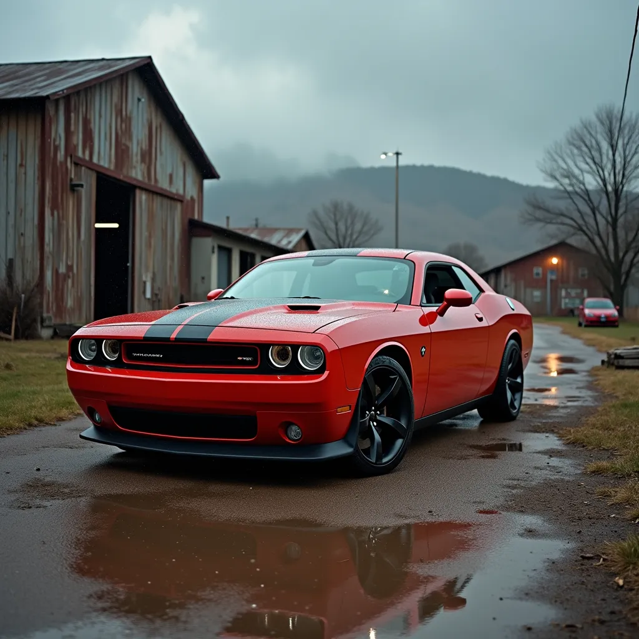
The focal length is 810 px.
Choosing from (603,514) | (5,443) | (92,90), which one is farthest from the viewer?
(92,90)

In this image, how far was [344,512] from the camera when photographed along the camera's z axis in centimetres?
384

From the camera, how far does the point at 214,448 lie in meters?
4.29

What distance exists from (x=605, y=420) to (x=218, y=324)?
148 inches

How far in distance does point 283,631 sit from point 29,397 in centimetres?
593

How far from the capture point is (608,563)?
305cm

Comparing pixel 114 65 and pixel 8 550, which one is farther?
pixel 114 65

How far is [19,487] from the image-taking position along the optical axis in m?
4.27

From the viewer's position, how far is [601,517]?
149 inches

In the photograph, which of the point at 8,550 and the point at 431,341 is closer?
the point at 8,550

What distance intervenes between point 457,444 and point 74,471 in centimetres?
271

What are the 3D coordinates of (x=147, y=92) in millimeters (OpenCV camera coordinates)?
(-4352, -5742, 20484)

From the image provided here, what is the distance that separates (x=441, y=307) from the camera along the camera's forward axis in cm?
548

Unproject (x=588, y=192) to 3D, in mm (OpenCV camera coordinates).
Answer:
(19067, -9013, 57438)

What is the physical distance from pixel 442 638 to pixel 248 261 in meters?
27.3

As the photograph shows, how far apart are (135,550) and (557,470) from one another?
2769 millimetres

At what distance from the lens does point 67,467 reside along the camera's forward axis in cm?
484

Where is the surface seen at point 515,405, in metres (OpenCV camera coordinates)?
(1.71, 0.76, 7.07)

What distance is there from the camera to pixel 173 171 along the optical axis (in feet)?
72.1

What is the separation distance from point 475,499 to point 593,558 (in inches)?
42.5

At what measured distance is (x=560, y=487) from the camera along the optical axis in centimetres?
444

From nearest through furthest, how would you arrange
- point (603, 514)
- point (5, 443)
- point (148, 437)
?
point (603, 514)
point (148, 437)
point (5, 443)

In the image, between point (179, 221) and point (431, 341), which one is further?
point (179, 221)
